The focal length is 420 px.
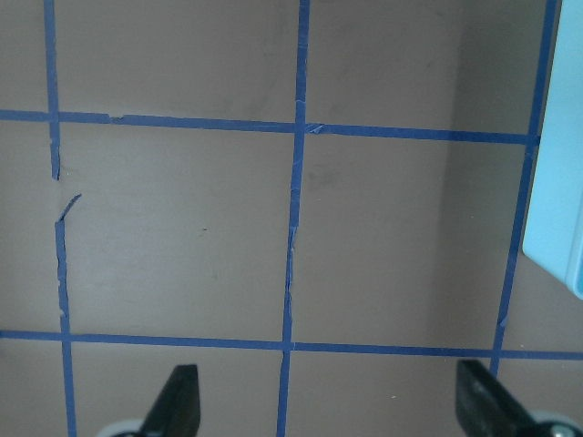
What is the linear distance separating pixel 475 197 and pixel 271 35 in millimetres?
264

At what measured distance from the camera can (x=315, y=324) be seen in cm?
47.1

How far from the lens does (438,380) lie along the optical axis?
0.488 m

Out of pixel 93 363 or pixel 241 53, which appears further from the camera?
pixel 93 363

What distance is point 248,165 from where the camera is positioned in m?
0.434

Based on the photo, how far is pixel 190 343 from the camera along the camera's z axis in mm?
475

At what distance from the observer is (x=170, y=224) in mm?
446

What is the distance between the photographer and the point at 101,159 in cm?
43.1

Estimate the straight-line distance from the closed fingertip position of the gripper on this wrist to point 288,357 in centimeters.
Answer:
33.6

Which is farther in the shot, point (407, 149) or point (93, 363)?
point (93, 363)

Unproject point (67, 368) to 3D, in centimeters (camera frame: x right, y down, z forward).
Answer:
(-25.6, 17.0, 48.0)

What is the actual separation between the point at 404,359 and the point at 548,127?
11.30 inches

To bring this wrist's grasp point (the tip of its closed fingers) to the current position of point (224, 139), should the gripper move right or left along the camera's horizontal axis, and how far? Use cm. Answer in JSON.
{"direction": "left", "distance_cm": 8.1}

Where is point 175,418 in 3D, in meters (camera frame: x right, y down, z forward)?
(-0.033, 0.055, 0.117)

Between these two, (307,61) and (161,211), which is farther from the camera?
(161,211)

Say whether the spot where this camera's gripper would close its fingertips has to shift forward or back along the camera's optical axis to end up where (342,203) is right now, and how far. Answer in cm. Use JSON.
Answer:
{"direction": "forward", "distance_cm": 28.3}

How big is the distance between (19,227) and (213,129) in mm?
231

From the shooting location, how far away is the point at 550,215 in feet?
1.340

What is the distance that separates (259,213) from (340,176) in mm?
93

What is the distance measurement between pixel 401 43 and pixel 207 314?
345 millimetres

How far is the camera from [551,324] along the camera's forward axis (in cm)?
47.5

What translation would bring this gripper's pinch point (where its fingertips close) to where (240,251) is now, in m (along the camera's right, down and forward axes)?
(-0.068, -0.022, 0.293)

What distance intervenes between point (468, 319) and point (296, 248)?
0.686 feet

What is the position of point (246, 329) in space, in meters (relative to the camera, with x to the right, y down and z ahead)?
(-0.052, 0.123, 0.472)

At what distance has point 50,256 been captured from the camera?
1.483 feet
